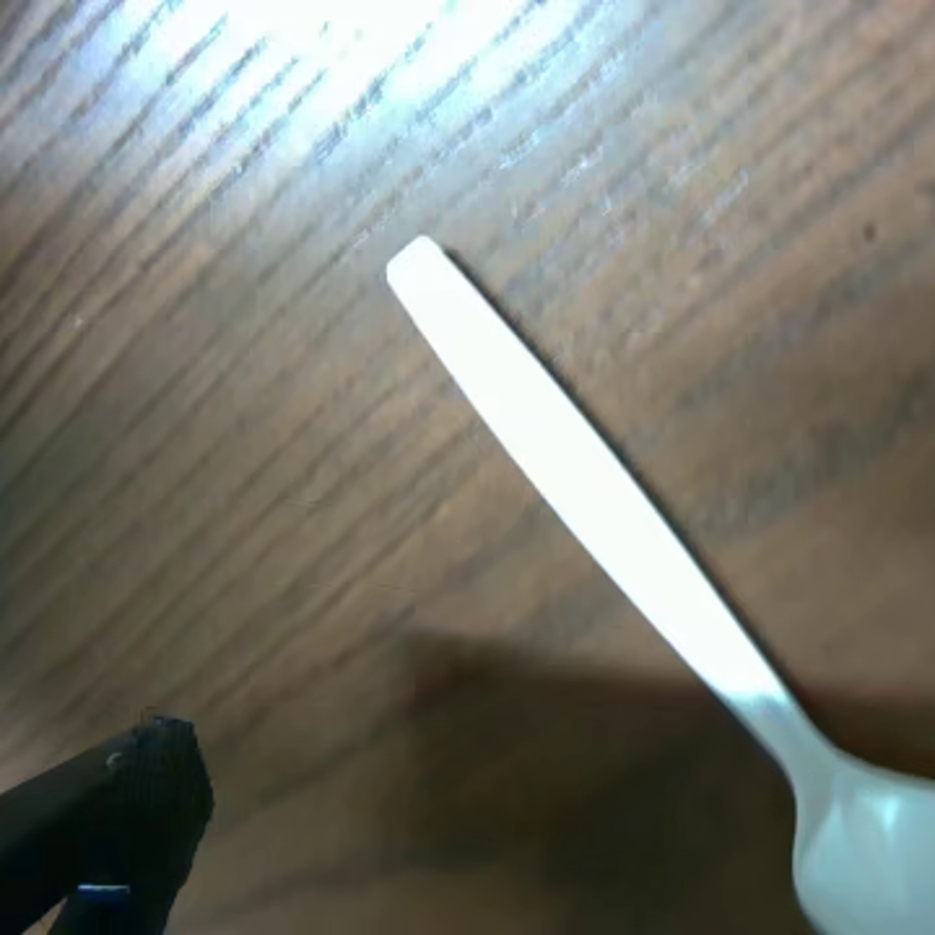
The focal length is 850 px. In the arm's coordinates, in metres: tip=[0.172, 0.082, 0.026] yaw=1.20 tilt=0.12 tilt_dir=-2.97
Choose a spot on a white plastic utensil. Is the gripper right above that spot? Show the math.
White plastic utensil: pixel (902, 873)
Where the gripper would land: (599, 595)
Error right in the image ≈ 0.053 m
Error up in the image ≈ -0.049 m
Image right, in the arm's axes = (cos(yaw), sin(yaw)) = (cos(1.20), sin(1.20)) = (0.362, 0.932)
Image up, in the arm's axes = (-sin(yaw), cos(yaw)) = (-0.932, 0.362)
Move = error right · image right + error up · image up = 0.053 · (0.362, 0.932) + (-0.049) · (-0.932, 0.362) = (0.065, 0.032) m
New position = tip + move = (0.172, 0.082) + (0.065, 0.032) = (0.237, 0.114) m
Distance to move = √(0.065² + 0.032²) = 0.072 m
Lined up (within 0.02 m)? 0.072 ≥ 0.02, so no
